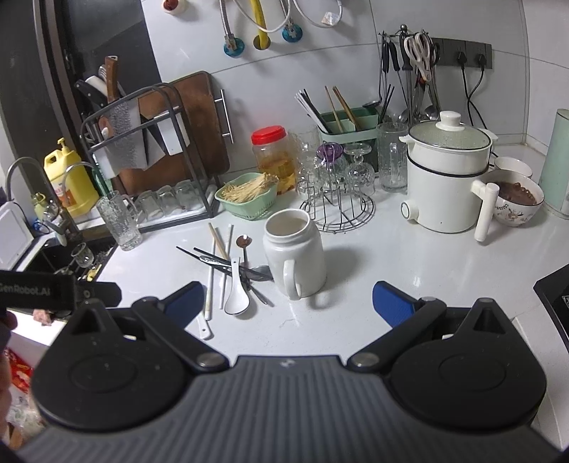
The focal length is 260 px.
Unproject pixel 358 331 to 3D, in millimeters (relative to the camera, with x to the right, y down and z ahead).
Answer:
(99, 158, 337)

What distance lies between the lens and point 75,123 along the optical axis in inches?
30.69

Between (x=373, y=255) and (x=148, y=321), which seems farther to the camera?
(x=373, y=255)

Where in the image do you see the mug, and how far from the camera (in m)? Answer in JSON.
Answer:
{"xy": [295, 258], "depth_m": 0.357}

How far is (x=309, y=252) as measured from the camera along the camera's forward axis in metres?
0.36

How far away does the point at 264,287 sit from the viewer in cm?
44.4

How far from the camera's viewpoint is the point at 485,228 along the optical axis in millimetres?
364

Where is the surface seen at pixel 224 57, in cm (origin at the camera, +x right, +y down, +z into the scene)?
(-17.0, -43.0, 59.5)

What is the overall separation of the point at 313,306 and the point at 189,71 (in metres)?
0.66

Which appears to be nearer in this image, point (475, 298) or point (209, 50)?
point (475, 298)

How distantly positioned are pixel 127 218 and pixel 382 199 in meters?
0.66

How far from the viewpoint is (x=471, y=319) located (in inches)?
2.56

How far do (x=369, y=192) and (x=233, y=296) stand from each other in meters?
0.36

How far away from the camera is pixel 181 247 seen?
59.6 cm

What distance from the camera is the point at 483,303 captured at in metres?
0.07

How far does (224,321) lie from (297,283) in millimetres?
139

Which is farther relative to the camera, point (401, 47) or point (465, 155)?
point (401, 47)

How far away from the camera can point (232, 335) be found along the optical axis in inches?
14.62
